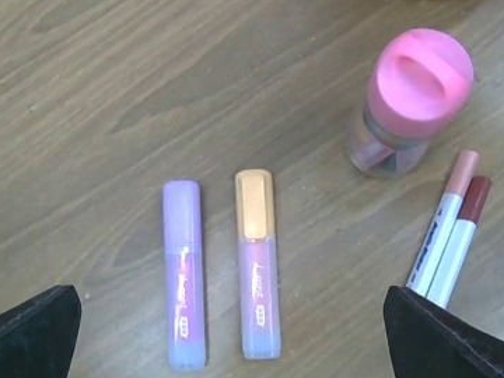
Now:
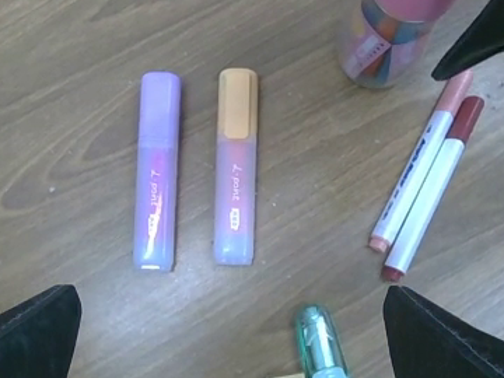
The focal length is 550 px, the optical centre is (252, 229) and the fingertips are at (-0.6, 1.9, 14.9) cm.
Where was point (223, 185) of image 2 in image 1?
[247, 284]
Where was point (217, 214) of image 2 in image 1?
[244, 312]
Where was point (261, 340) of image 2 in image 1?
out of view
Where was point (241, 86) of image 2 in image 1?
[256, 187]
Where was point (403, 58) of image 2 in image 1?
[408, 157]
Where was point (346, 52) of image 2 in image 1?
[353, 149]
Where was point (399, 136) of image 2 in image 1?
[412, 220]
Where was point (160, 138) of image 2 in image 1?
[184, 243]
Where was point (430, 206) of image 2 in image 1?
[448, 286]
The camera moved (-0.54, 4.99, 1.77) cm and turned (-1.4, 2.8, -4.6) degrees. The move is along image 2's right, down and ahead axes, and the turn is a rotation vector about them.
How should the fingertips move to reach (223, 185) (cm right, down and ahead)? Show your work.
Match in image 1: (247, 284)
Lens distortion: small
Corrected for the turn = (247, 284) rotated by (1.4, -2.8, 4.6) degrees = (216, 269)
Parallax in y = 269 - 185 = 84 px
Pixels from centre = 269 - 229 = 40 px
Depth = (focal length * move down - pixels from centre * move ahead) / parallax = (550 * 4.99 - 40 * 1.77) / 84 = (2744.5 - 70.8) / 84 = 2673.7 / 84 = 31.8 cm
Right of the camera = (x - centre x) * depth / focal length = (223 - 252) * 31.8 / 550 = -1.7 cm
Down from the camera = (y - centre y) * depth / focal length = (185 - 229) * 31.8 / 550 = -2.5 cm
From the fingertips = (right, down, depth) - fingertips = (-1.7, -2.5, 31.8) - (-0.6, 1.9, 14.9) = (-1.1, -4.4, 16.9) cm
Would closing now pinch that exact spot? no
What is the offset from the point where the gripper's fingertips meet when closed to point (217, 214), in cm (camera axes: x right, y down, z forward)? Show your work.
Match in image 1: (244, 312)
Lens distortion: small
Corrected for the turn = (244, 312) rotated by (1.4, -2.8, 4.6) degrees = (211, 296)
Parallax in y = 296 - 214 = 82 px
Pixels from centre = 296 - 229 = 67 px
Depth = (focal length * move down - pixels from centre * move ahead) / parallax = (550 * 4.99 - 67 * 1.77) / 82 = (2744.5 - 118.59) / 82 = 2625.91 / 82 = 32.0 cm
Right of the camera = (x - centre x) * depth / focal length = (217 - 252) * 32.0 / 550 = -2.0 cm
Down from the camera = (y - centre y) * depth / focal length = (214 - 229) * 32.0 / 550 = -0.9 cm
From the fingertips = (right, down, depth) - fingertips = (-2.0, -0.9, 32.0) - (-0.6, 1.9, 14.9) = (-1.4, -2.8, 17.1) cm
Would closing now pinch that exact spot? no
